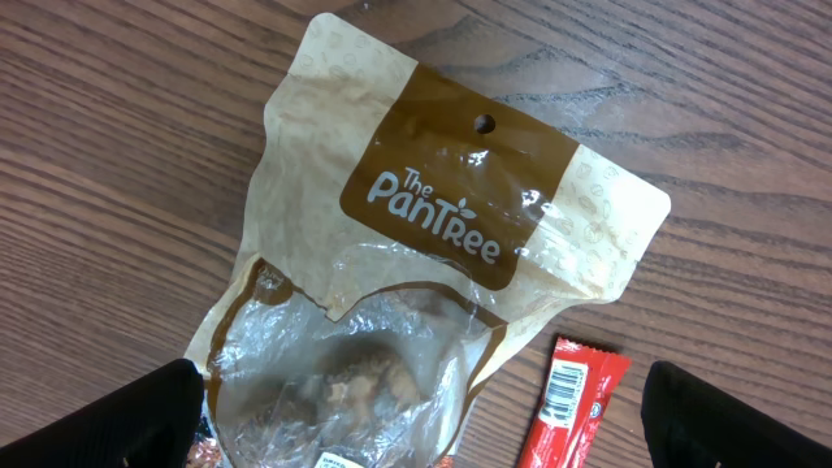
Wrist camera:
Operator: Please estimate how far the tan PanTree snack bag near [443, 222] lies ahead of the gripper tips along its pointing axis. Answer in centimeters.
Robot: 7.0 centimeters
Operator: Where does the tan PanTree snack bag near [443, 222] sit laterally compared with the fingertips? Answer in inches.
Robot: 0.4 inches to the right
